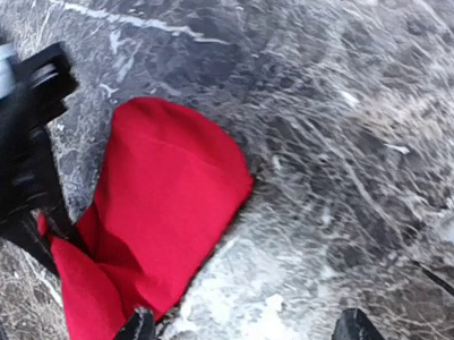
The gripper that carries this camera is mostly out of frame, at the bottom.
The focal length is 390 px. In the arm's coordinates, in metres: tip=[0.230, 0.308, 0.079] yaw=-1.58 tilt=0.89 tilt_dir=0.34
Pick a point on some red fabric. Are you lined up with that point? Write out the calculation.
Red fabric: pixel (173, 185)
Spot straight below the gripper: (321, 308)
Gap right in the image: about -0.064 m
Gap up in the image: about 0.053 m
Image right, in the arm's axes = (cos(yaw), sin(yaw)) = (cos(-1.58), sin(-1.58)) = (-0.009, -1.000)
Image up, in the arm's axes = (-sin(yaw), cos(yaw)) = (1.000, -0.009)
Move = gap right * image right + gap up * image up = -0.064 * (-0.009, -1.000) + 0.053 * (1.000, -0.009) = (0.054, 0.064) m
New position = tip + move = (0.230, 0.308) + (0.054, 0.064) = (0.284, 0.372) m
Distance to move = sqrt(0.054^2 + 0.064^2) = 0.084 m
Lined up (within 0.02 m)? 0.084 >= 0.02, so no
